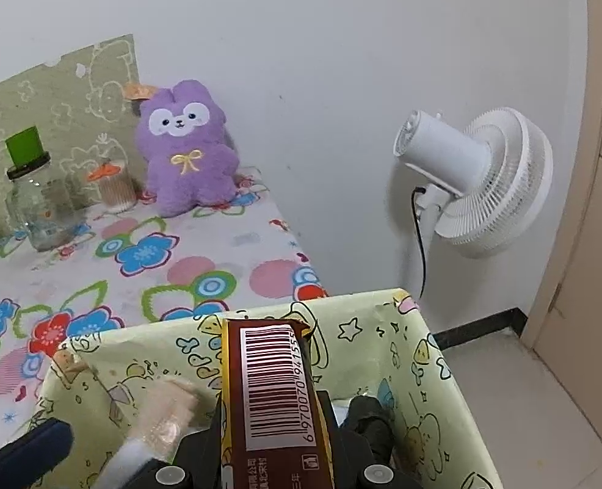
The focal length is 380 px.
(1) Please estimate how far the point at (308, 43) lies from the point at (227, 41). Measure in m.
Solution: 0.138
(2) What distance separates the point at (524, 351) from the camera? Measure in m.
Solution: 1.148
(3) Which is closer: the point at (200, 268), the point at (471, 176)?
Solution: point at (200, 268)
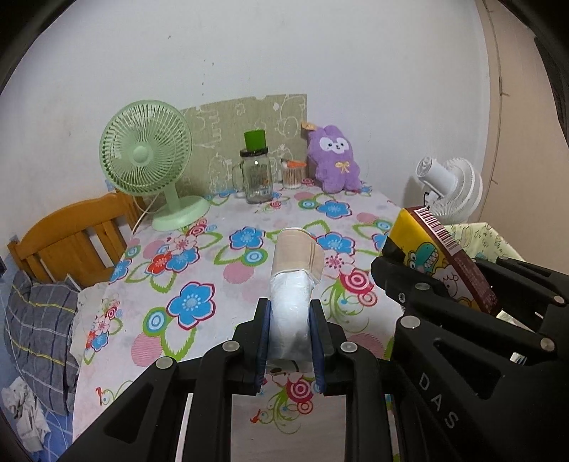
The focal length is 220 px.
(4) Please estimate how far the point at (291, 190) lies from the point at (472, 289). Measure in m.
Solution: 0.580
(5) What distance separates the point at (354, 328) from the camera? Measure in m.
Solution: 0.258
(6) Which is closer: the point at (392, 242), the point at (321, 163)?
Solution: point at (392, 242)
